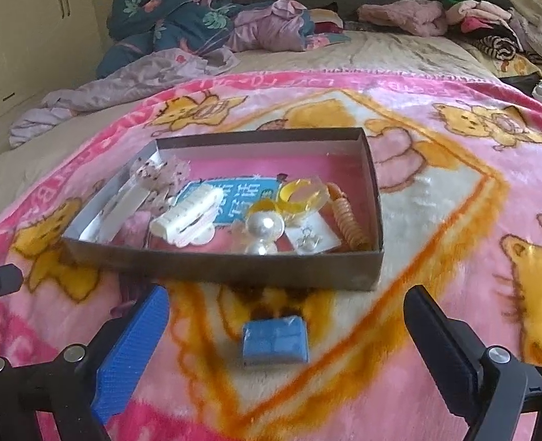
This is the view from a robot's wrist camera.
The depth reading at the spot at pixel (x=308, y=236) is 27.0 cm.
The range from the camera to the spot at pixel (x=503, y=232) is 24.6 cm.
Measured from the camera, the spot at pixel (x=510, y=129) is 40.6 cm away.
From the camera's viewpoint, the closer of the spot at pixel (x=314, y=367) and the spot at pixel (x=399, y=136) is the spot at pixel (x=314, y=367).
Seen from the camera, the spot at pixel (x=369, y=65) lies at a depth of 83.3 cm.
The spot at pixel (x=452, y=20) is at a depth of 120.7 cm.
